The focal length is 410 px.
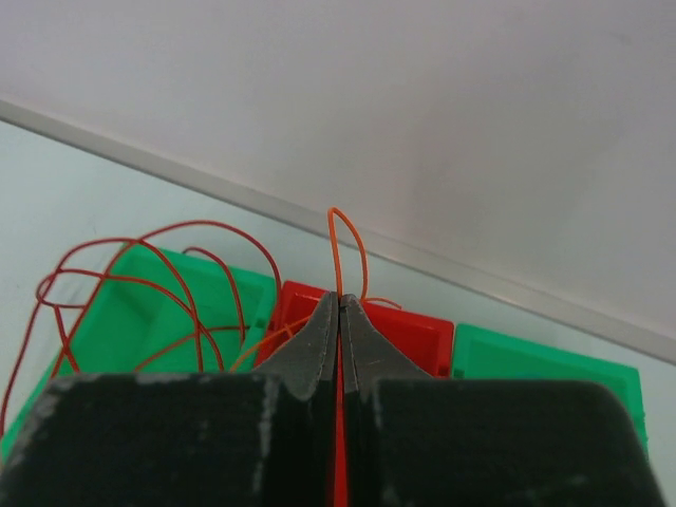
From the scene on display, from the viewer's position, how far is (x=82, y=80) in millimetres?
390

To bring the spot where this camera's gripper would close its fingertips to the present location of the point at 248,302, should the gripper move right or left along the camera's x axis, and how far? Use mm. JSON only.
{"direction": "left", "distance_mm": 64}

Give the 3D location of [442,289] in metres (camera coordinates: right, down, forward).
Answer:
(0.091, 0.031, 0.378)

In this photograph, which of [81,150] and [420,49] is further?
[81,150]

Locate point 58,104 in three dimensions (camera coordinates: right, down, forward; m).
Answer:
(-0.308, -0.165, 0.443)

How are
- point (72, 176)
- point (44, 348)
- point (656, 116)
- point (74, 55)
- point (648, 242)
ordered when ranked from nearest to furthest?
1. point (656, 116)
2. point (648, 242)
3. point (44, 348)
4. point (74, 55)
5. point (72, 176)

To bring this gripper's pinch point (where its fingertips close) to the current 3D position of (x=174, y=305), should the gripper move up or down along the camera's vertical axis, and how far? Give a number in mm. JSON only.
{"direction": "down", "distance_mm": 25}

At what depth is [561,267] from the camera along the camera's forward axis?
1.166 feet

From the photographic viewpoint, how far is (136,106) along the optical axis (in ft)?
1.287

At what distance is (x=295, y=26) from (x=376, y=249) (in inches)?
8.41

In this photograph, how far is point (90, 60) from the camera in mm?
362

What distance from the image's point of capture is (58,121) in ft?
1.519

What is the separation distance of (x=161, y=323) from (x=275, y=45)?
232 millimetres

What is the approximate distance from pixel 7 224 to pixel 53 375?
22.9cm

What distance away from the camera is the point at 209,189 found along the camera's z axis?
42.9 centimetres

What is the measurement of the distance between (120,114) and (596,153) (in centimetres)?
42.3

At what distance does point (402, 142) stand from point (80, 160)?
1.130 feet

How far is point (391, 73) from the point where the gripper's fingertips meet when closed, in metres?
0.176

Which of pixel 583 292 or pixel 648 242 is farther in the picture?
pixel 583 292

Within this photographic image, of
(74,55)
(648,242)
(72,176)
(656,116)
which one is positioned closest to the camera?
(656,116)

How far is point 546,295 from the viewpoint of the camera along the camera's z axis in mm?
393

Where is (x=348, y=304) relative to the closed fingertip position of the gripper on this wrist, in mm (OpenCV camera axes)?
(3, -2, -21)

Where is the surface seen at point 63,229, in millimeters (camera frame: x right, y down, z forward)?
(-265, -25, 389)

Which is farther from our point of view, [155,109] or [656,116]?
[155,109]

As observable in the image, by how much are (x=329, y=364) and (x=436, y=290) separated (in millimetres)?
306

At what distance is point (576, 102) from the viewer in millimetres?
232

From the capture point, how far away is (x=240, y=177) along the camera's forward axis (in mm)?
426
